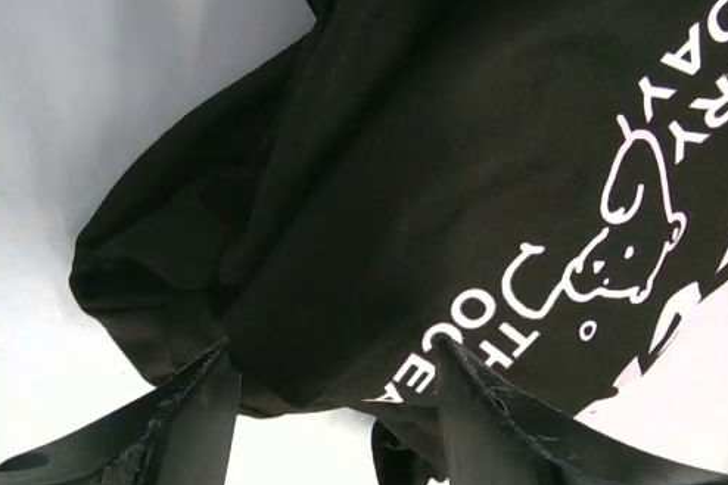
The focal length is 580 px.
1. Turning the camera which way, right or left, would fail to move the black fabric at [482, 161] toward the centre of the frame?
left
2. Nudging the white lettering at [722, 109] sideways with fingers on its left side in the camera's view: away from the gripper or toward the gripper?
away from the gripper
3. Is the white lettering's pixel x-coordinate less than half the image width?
no
